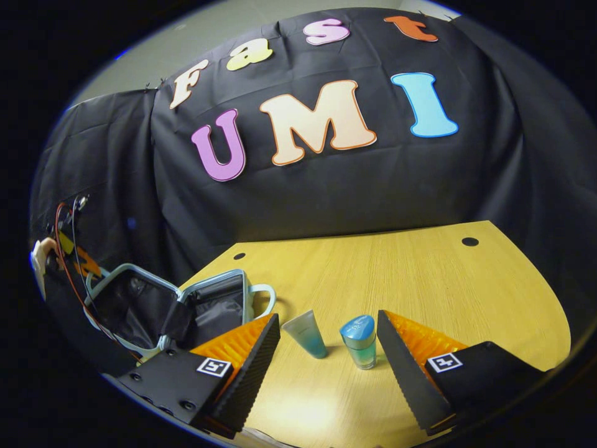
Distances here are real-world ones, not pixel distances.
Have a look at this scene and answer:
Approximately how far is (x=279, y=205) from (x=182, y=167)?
1.982ft

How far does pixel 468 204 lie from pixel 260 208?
31.61 inches

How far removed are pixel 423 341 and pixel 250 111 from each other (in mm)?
846

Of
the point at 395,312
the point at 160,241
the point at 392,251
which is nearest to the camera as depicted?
the point at 395,312

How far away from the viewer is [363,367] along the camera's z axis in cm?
22.3

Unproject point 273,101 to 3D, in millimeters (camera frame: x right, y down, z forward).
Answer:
(-112, -510, 604)

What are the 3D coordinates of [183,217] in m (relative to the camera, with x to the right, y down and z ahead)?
(-0.663, -0.047, 1.015)

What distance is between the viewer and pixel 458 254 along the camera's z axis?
0.43m

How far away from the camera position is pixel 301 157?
656 millimetres

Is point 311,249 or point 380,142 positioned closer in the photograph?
point 380,142

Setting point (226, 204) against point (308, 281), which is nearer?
point (308, 281)

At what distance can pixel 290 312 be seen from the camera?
0.43m

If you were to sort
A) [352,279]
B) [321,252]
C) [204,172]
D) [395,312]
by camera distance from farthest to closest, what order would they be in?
[204,172] > [321,252] > [352,279] > [395,312]

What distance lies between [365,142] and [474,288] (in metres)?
0.57

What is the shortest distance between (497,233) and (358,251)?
1.677ft

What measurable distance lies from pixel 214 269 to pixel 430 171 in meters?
0.90

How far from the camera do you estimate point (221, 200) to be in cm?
86.0

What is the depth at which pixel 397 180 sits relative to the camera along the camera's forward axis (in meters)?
0.58

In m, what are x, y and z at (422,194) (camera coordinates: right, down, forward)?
(0.411, -0.118, 0.572)

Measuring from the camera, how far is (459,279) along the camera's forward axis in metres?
0.34

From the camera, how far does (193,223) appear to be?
3.290 ft

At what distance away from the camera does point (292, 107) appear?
59.4cm

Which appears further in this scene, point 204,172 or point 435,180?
point 204,172
